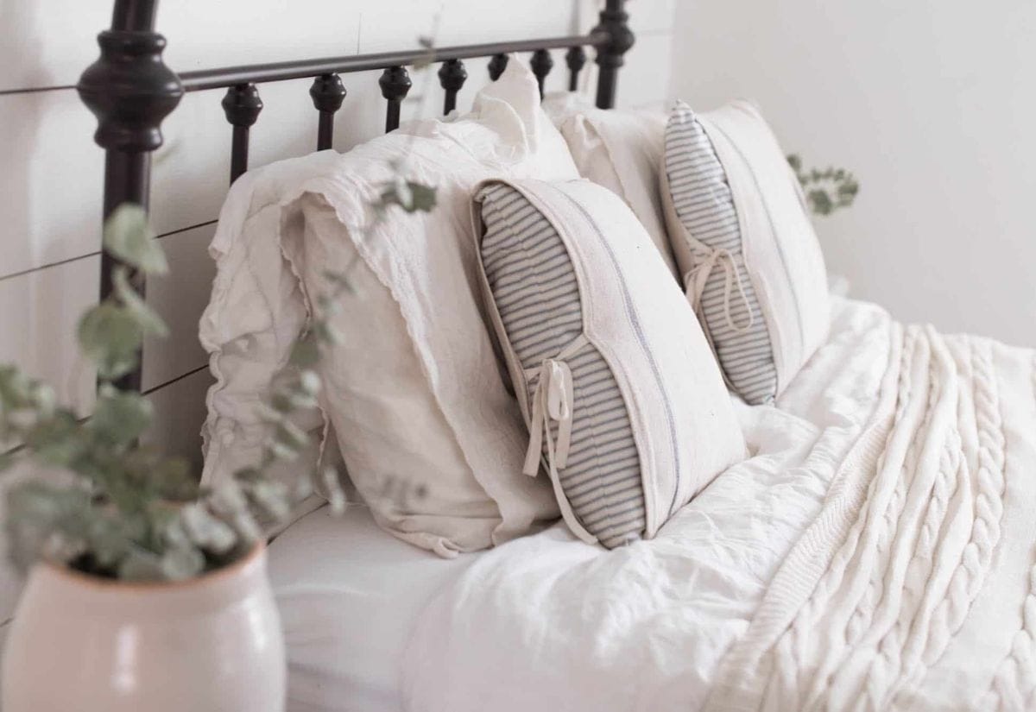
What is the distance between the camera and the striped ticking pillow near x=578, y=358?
About 2.44 m.
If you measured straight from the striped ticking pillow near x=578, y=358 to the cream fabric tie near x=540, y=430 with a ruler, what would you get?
About 0.10 m.
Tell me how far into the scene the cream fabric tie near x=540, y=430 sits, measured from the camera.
About 2.44 m.
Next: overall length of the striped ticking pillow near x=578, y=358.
About 0.47 m.
